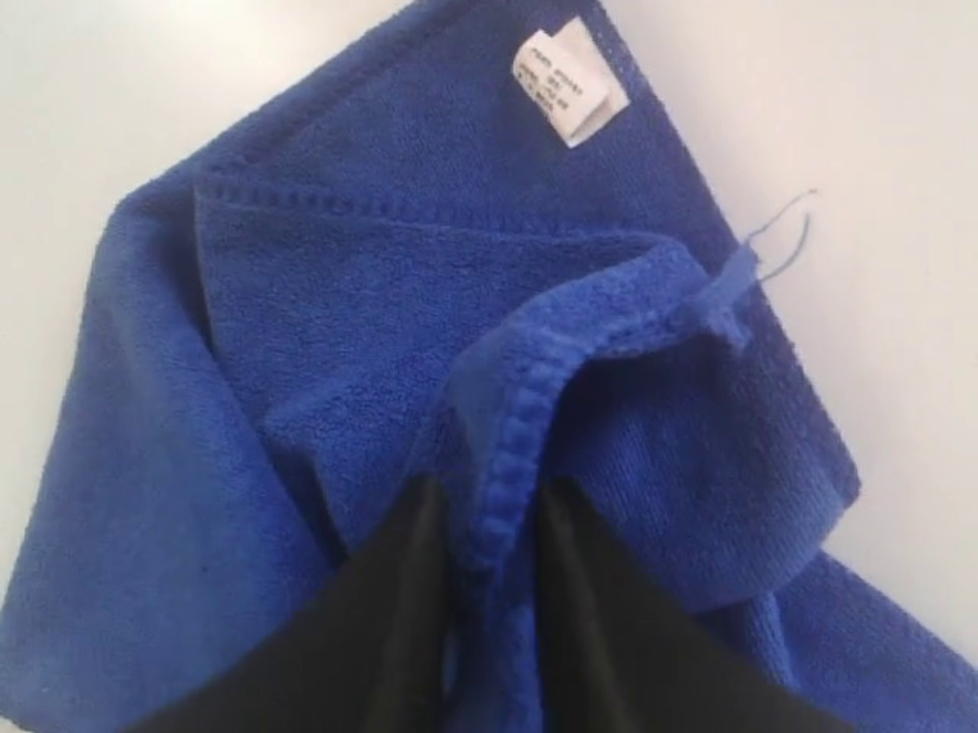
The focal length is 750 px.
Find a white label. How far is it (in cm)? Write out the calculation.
Position in the image: (566, 75)
Opposite edges: (537, 34), (605, 124)
Size in pixels = √((605 - 537)² + (124 - 34)²) = 113 px
Actual size ≈ 2.9 cm
Distance = focal length · actual size / size in pixels = 750 · 2.9 / 113 = 19.2 cm
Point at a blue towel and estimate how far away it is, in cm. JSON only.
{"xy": [385, 286], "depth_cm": 19.2}
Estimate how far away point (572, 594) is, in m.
0.083
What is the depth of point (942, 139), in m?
0.170
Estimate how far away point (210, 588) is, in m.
0.181
